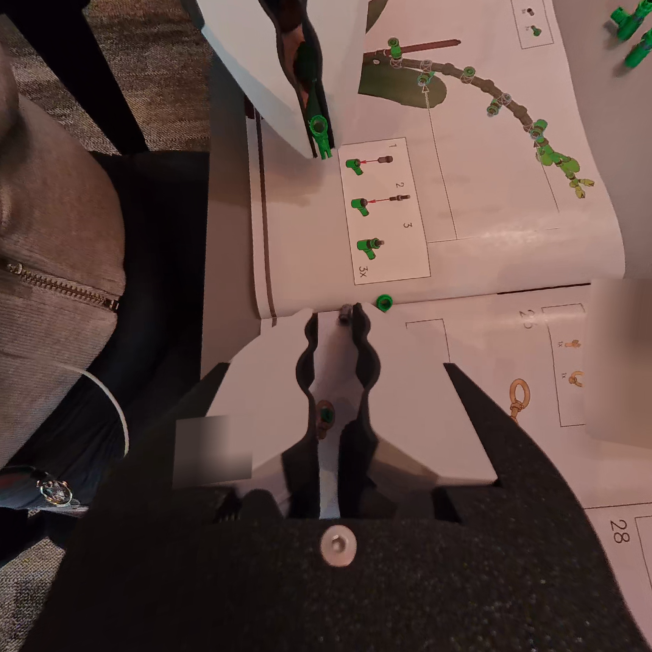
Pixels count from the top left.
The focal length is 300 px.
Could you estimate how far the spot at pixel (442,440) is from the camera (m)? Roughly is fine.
Its depth is about 0.07 m.
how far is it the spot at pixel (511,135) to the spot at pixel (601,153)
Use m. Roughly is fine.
Best guess: 0.05 m.
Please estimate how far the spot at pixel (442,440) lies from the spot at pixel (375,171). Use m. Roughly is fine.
~0.14 m
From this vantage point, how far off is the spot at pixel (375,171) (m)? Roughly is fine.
Maybe 0.16 m.
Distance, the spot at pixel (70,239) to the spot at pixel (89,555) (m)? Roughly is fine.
Just about 0.19 m.
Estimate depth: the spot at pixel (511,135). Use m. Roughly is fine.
Around 0.16 m.
